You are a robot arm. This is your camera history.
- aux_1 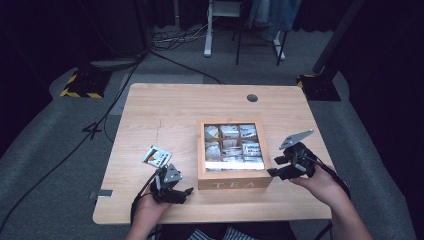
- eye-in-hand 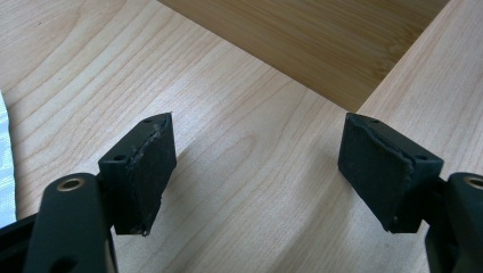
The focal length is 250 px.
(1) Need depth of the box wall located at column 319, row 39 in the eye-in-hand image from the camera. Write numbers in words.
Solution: Nine centimetres.
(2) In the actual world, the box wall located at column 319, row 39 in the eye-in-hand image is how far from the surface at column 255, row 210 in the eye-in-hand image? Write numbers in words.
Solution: Seven centimetres.
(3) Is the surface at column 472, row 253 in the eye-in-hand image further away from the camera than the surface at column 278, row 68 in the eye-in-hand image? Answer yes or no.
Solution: No.
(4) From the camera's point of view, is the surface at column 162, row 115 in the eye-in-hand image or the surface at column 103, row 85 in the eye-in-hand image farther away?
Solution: The surface at column 103, row 85 in the eye-in-hand image.
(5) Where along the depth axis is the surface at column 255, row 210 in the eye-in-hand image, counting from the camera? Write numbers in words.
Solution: Nine centimetres.
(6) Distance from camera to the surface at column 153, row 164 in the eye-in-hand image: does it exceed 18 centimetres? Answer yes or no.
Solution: No.
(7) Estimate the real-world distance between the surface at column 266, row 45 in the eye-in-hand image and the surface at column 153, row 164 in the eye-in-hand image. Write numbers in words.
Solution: Eight centimetres.
